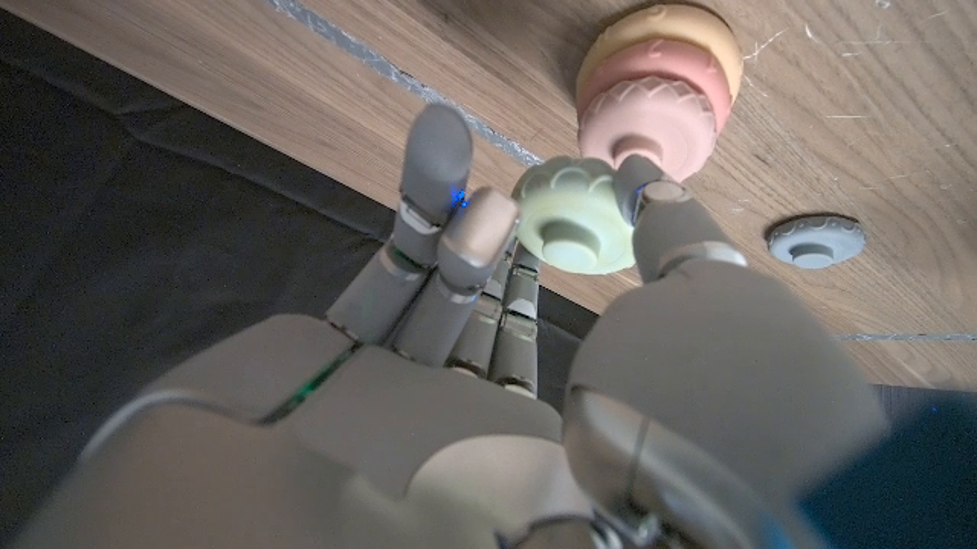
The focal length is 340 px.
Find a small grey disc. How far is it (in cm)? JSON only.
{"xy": [815, 241], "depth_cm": 27.2}
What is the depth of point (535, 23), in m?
0.203
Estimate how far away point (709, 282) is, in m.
0.059
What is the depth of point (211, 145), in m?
0.419
